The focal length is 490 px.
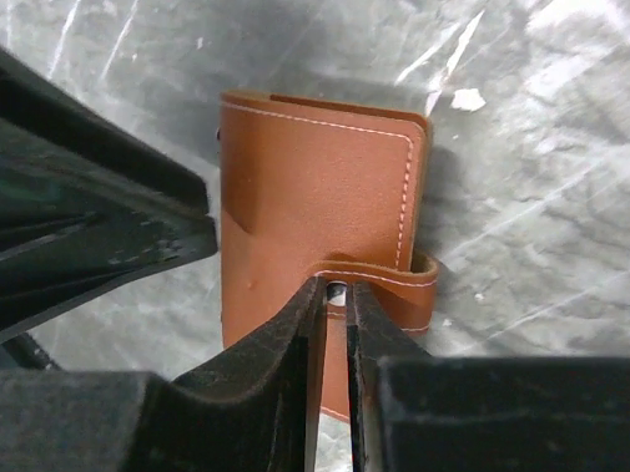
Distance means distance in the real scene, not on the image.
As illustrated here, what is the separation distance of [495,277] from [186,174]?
103mm

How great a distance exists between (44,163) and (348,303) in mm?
82

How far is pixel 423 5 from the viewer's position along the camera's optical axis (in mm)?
137

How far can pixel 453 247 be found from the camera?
15.1 cm

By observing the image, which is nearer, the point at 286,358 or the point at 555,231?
the point at 286,358

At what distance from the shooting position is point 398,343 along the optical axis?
9.1 centimetres

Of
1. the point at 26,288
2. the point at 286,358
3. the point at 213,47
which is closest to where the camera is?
the point at 286,358

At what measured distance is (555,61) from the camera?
122 millimetres

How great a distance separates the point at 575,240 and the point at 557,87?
4.2 cm

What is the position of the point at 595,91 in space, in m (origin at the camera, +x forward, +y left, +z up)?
(0.119, -0.072, 0.037)

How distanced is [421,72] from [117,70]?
13.9cm

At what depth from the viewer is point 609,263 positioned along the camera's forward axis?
12.7cm

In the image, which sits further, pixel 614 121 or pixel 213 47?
pixel 213 47

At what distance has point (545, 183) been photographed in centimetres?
13.1

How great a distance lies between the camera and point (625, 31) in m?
0.11

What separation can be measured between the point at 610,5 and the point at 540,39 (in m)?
0.02

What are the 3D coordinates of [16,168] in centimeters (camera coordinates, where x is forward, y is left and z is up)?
(12.2, 7.1, 1.6)

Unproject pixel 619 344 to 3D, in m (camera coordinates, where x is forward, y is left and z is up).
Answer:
(0.131, -0.085, -0.031)

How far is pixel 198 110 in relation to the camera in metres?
0.20

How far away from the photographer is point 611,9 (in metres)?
0.11

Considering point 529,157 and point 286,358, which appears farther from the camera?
point 529,157

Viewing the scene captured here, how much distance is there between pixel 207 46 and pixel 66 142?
7.4 centimetres

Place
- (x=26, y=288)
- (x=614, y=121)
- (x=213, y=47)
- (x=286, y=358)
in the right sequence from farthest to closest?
(x=213, y=47) > (x=26, y=288) > (x=614, y=121) > (x=286, y=358)
